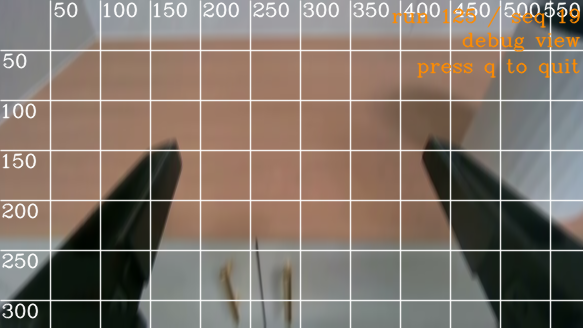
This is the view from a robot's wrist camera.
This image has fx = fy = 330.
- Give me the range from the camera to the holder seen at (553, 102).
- 0.320 m.
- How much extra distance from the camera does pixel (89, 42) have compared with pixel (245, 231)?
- 0.387 m.
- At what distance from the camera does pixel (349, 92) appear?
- 0.605 m.
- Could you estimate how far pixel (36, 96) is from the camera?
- 0.580 m.
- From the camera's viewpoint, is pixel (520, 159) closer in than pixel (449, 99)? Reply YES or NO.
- YES.
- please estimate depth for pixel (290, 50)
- 0.740 m.
